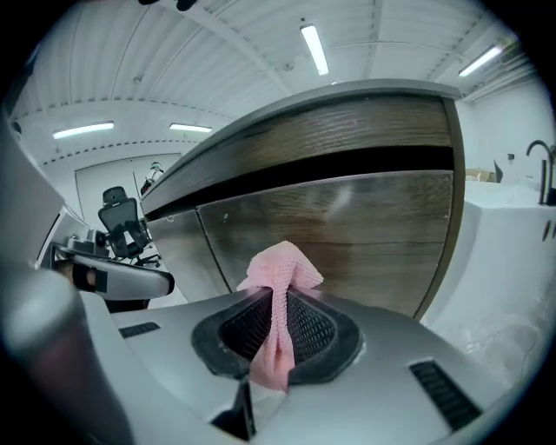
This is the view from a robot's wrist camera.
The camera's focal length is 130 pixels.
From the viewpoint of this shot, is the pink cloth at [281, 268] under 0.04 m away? no
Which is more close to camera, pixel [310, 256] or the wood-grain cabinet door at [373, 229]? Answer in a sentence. Of pixel [310, 256] and the wood-grain cabinet door at [373, 229], the one in front from the camera's view is the wood-grain cabinet door at [373, 229].
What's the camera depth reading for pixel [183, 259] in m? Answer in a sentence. In this image, the depth of pixel [183, 259] is roughly 0.319 m.
